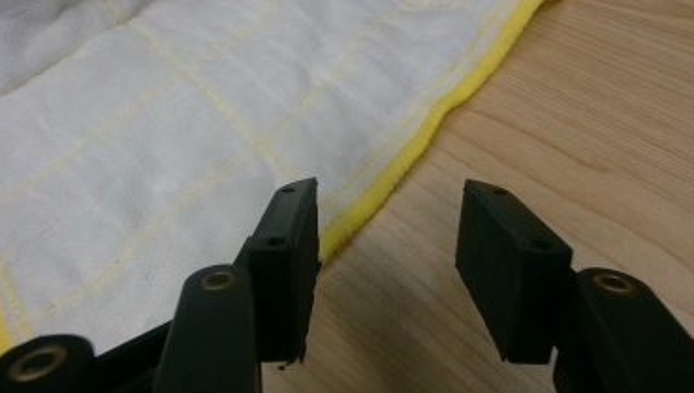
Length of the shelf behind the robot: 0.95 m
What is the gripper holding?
nothing, the jaws are open

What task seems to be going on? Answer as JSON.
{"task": "manipulating a cloth on a table"}

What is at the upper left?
white cloth with yellow edging

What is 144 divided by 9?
144 divided by 9 is 16.

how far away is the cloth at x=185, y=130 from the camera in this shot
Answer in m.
0.145m

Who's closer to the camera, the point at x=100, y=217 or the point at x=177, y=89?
the point at x=100, y=217

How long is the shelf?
0.95 m

